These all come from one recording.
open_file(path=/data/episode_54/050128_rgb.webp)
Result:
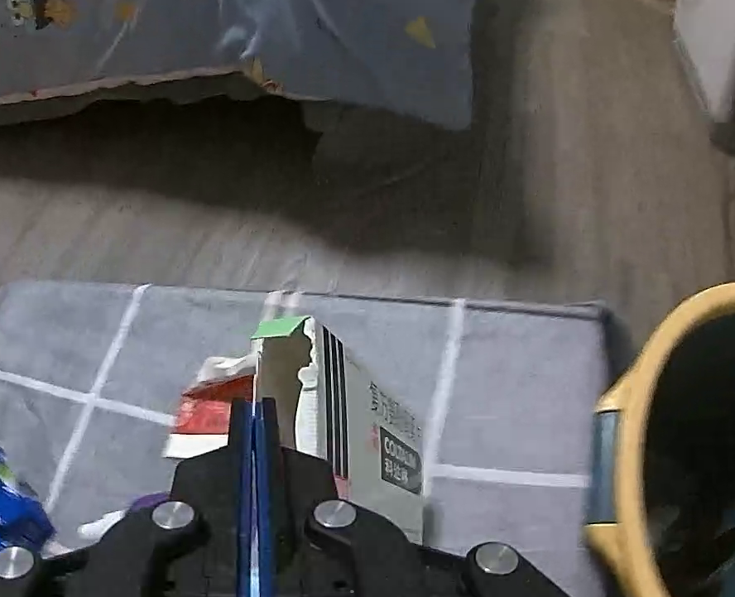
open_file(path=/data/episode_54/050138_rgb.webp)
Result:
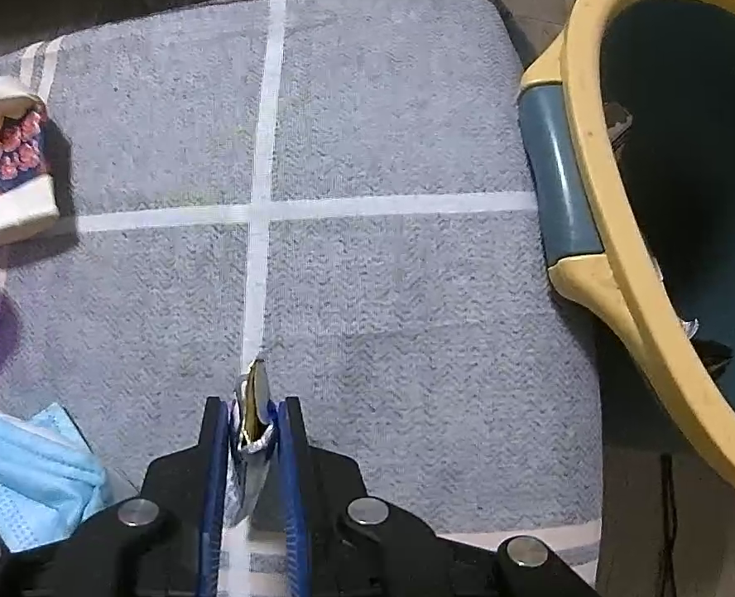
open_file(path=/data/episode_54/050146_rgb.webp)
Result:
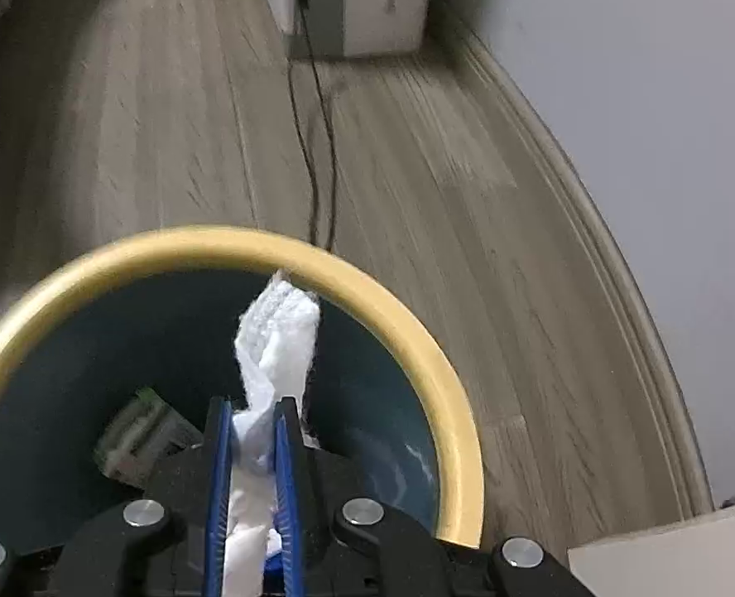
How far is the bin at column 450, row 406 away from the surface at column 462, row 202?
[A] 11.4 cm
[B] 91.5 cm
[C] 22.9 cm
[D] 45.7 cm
[D] 45.7 cm
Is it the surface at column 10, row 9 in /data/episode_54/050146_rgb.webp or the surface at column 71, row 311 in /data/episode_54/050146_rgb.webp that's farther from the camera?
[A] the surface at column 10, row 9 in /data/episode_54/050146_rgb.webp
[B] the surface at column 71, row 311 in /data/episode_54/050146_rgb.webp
[A] the surface at column 10, row 9 in /data/episode_54/050146_rgb.webp
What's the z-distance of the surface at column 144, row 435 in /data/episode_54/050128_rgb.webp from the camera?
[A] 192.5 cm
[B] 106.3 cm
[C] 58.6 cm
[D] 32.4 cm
[D] 32.4 cm
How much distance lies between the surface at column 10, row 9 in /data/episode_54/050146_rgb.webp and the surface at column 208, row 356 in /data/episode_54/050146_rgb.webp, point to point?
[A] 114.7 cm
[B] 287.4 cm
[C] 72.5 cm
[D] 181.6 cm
[A] 114.7 cm
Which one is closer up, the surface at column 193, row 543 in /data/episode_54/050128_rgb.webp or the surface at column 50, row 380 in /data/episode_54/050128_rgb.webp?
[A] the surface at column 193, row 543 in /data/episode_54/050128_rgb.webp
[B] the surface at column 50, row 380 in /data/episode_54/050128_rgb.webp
[A] the surface at column 193, row 543 in /data/episode_54/050128_rgb.webp
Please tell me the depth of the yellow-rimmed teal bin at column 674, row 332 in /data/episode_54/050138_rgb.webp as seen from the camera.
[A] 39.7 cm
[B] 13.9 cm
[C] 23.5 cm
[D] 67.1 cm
[B] 13.9 cm
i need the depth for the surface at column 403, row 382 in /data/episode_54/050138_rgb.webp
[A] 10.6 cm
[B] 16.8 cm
[B] 16.8 cm
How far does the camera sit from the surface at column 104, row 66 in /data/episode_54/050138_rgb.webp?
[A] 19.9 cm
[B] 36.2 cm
[A] 19.9 cm
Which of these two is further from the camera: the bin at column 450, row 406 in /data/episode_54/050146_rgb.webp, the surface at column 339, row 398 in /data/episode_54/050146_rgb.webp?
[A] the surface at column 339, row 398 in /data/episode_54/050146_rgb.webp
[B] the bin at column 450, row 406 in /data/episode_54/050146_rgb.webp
[A] the surface at column 339, row 398 in /data/episode_54/050146_rgb.webp
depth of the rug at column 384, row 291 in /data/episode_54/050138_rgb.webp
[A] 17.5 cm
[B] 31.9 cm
[A] 17.5 cm
